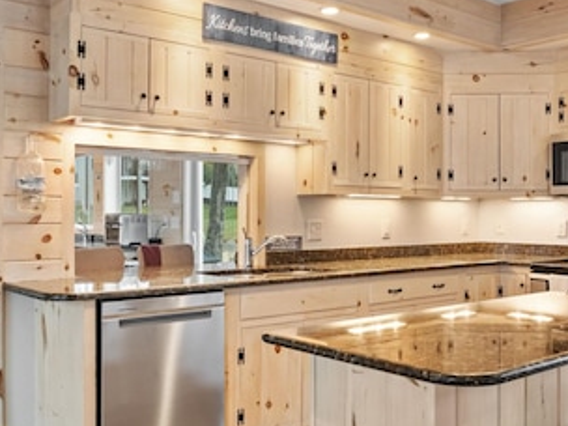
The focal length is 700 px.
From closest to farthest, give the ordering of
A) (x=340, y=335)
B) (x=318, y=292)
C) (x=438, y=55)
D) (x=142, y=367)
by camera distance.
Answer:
(x=340, y=335) < (x=142, y=367) < (x=318, y=292) < (x=438, y=55)

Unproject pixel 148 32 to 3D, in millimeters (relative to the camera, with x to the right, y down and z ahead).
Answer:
(-675, -906, 3553)

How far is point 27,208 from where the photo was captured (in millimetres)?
3430

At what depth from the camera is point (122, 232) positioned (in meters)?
3.94

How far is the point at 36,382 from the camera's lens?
334cm

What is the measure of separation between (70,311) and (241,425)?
1.05 meters

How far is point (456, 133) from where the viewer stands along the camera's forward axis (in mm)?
5057

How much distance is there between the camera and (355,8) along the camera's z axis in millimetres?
4072

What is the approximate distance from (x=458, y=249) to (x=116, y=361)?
3355mm

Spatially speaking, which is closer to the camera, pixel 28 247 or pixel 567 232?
pixel 28 247

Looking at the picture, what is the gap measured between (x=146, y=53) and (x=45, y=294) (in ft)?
4.30

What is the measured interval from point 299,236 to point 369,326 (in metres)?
2.53

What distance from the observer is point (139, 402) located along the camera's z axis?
313 cm

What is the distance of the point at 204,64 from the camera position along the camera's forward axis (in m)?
3.76

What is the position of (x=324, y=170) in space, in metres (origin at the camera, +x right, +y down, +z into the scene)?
(0.26, -0.26, 4.37)

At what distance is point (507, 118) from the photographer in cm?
504

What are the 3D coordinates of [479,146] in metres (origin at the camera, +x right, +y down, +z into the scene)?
(1.44, -0.49, 5.05)

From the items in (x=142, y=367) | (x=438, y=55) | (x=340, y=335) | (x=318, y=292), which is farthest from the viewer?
(x=438, y=55)

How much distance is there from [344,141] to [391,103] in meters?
0.52

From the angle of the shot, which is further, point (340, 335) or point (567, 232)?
point (567, 232)

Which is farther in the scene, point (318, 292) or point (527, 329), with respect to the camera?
point (318, 292)

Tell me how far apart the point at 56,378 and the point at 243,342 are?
880 mm

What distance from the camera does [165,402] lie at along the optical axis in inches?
126
